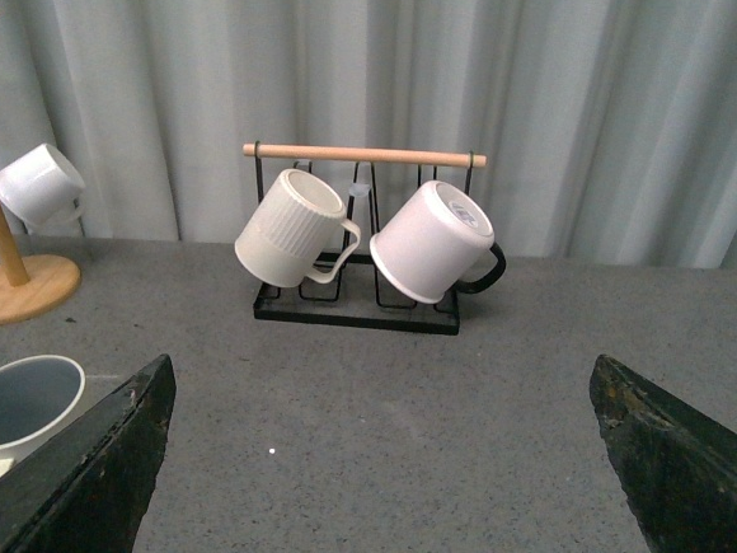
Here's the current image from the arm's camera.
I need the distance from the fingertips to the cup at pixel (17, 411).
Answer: 37.0 centimeters
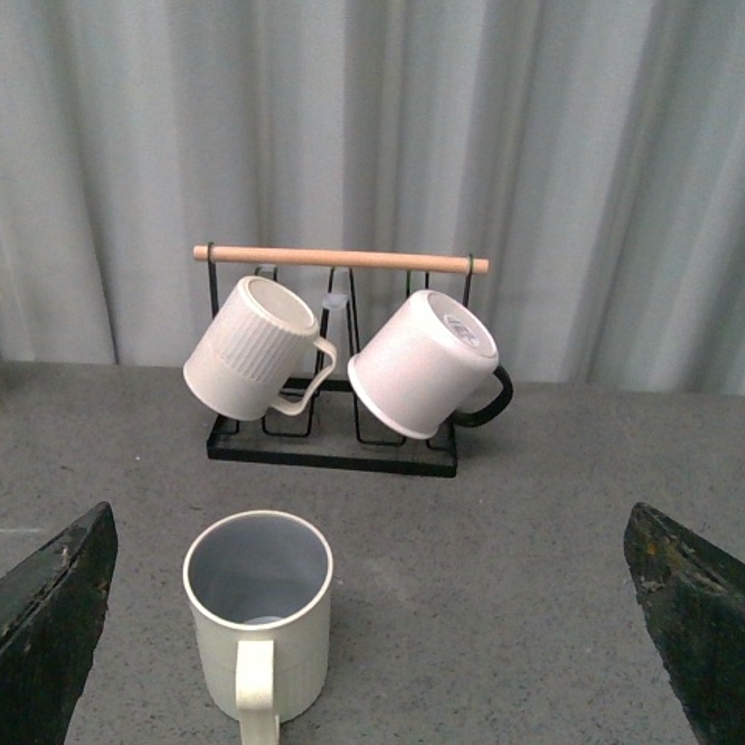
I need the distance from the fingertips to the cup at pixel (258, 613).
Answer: 34.4 centimeters
